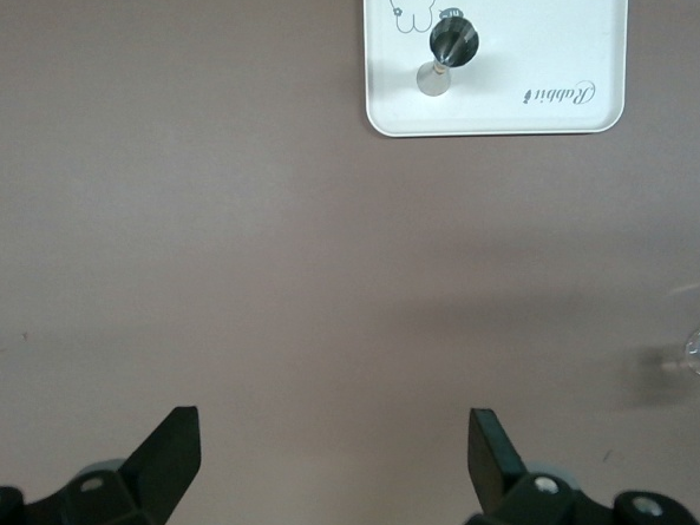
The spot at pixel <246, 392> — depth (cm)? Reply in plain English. Depth: 58.8 centimeters.
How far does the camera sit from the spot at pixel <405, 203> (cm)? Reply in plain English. The camera is 55.9 centimeters from the spot at pixel <405, 203>.
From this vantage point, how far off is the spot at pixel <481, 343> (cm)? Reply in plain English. I'd say 57.7 centimeters.
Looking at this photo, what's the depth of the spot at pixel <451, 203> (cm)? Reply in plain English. Close to 55.8 centimeters.
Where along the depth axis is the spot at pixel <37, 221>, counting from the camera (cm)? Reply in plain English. About 56.6 centimeters.
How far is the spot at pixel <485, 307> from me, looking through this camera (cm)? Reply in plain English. The depth is 57.2 centimeters.
